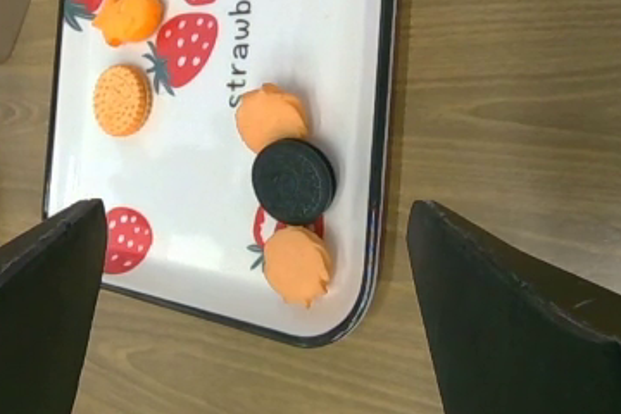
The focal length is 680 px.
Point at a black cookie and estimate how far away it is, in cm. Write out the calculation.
Position in the image: (294, 181)
Edge pixels: (294, 138), (294, 225)
Apparent span = 225 - 138 = 87 px
Physical span ≈ 4.5 cm
Distance from the camera = focal length * physical span / apparent span = 680 * 4.5 / 87 = 35.2 cm
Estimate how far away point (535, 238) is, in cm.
29.9
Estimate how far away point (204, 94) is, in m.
0.42
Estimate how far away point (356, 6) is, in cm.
35.6
